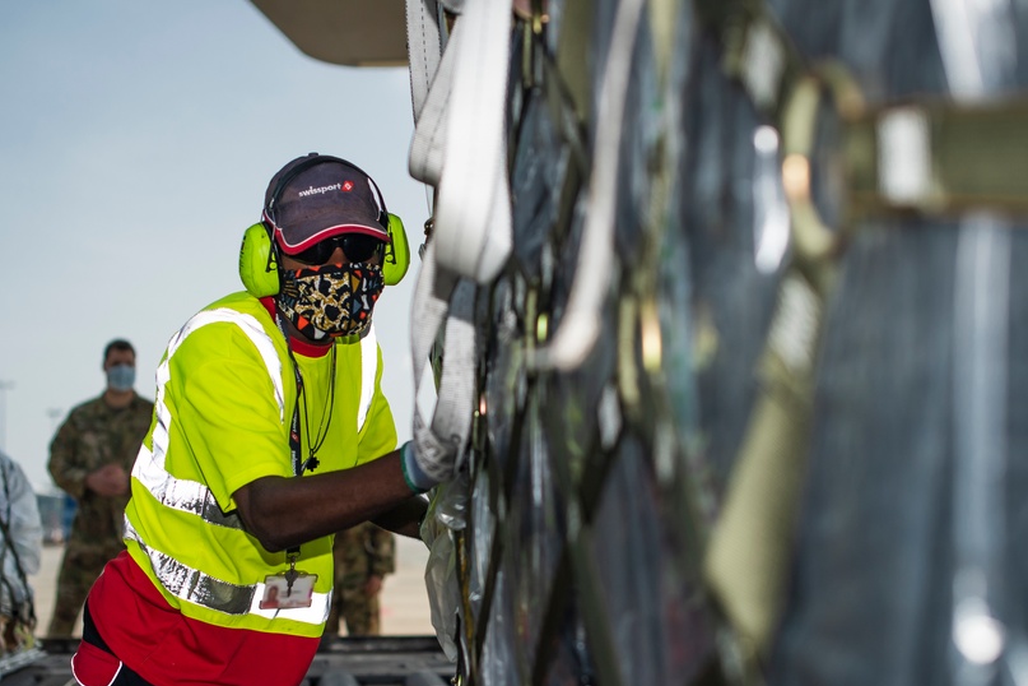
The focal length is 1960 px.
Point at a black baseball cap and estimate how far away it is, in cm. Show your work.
Location: (321, 203)
Endpoints: (264, 204), (378, 202)
Size in the image = √((378 - 264)² + (204 - 202)²) = 114 px
Real size ≈ 17.2 cm
Distance = focal length · real size / size in the image = 1960 · 17.2 / 114 = 295.7 cm
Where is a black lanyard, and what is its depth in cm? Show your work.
Location: (303, 406)
Endpoints: (301, 474), (331, 343)
Size in the image = √((331 - 301)² + (474 - 343)²) = 134 px
Real size ≈ 20.9 cm
Distance = focal length · real size / size in the image = 1960 · 20.9 / 134 = 305.7 cm
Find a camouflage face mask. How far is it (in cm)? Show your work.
Location: (330, 299)
Endpoints: (278, 306), (382, 291)
Size in the image = √((382 - 278)² + (306 - 291)²) = 105 px
Real size ≈ 15.9 cm
Distance = focal length · real size / size in the image = 1960 · 15.9 / 105 = 296.8 cm
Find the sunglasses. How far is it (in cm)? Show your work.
Location: (345, 244)
Endpoints: (292, 256), (382, 242)
Size in the image = √((382 - 292)² + (256 - 242)²) = 91 px
Real size ≈ 13.7 cm
Distance = focal length · real size / size in the image = 1960 · 13.7 / 91 = 295.1 cm
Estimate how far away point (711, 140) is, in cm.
171.8
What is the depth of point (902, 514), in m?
1.596
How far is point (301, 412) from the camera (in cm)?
302.5
